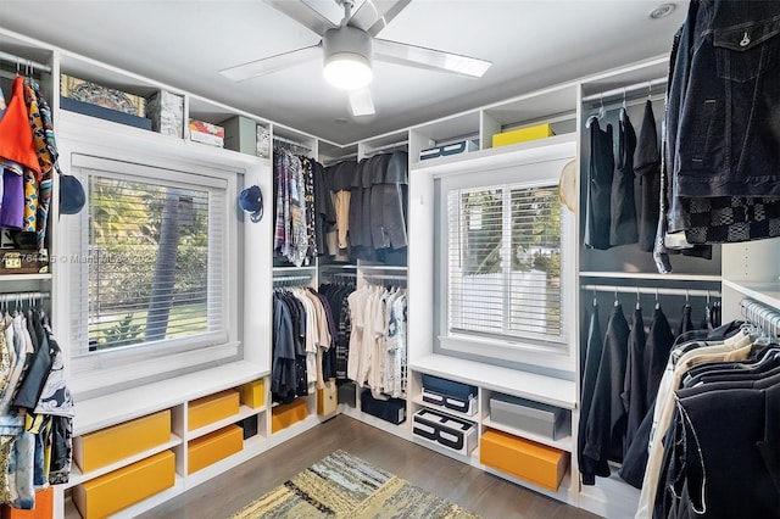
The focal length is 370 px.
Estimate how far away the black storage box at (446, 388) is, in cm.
267.8
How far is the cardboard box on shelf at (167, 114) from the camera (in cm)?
220.9
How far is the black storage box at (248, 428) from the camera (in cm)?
283.4
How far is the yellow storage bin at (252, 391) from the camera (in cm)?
272.5
